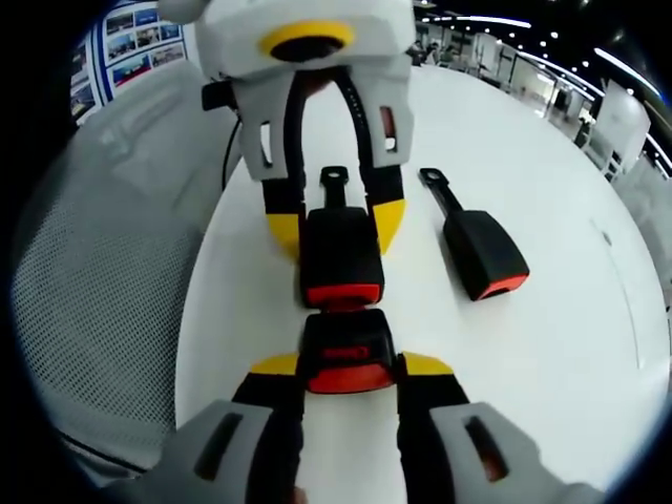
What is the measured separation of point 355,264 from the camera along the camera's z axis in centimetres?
13.2

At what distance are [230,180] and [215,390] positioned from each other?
0.737 ft

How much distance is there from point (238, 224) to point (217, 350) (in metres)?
0.115

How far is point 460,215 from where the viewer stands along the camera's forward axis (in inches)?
6.28

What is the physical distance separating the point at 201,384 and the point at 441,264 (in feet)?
0.660

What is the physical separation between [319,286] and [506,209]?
0.736ft

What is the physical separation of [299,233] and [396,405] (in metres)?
0.126

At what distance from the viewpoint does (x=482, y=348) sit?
0.407 feet

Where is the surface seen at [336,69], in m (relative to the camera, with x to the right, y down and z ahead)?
(-0.003, -0.099, 0.086)

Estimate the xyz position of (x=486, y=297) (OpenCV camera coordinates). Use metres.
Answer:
(0.111, 0.031, 0.144)

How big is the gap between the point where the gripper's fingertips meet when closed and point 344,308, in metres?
0.032

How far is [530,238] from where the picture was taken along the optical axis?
0.176 meters

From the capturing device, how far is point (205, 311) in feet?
0.471

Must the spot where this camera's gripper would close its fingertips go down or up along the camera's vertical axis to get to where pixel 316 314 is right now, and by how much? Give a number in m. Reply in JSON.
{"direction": "up", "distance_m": 0.028}

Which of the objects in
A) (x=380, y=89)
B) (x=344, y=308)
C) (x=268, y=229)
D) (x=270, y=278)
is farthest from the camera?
(x=268, y=229)

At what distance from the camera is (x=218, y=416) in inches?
1.94

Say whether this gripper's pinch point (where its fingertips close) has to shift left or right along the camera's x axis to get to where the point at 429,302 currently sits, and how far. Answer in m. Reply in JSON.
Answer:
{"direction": "right", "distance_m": 0.057}

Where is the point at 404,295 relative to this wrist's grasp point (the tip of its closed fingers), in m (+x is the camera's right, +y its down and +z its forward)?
(0.039, -0.035, 0.024)

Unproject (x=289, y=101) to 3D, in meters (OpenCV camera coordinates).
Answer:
(-0.028, -0.082, 0.094)

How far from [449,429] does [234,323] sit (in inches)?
5.65

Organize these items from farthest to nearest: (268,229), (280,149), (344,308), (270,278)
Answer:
(268,229)
(270,278)
(344,308)
(280,149)

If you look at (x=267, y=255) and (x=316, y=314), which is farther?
(x=267, y=255)

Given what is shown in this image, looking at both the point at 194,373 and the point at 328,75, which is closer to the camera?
the point at 328,75

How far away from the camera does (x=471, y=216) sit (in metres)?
0.157

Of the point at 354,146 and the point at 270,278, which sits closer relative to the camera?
the point at 270,278

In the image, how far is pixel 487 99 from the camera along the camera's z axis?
534mm

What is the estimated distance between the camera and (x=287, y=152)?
11.3cm
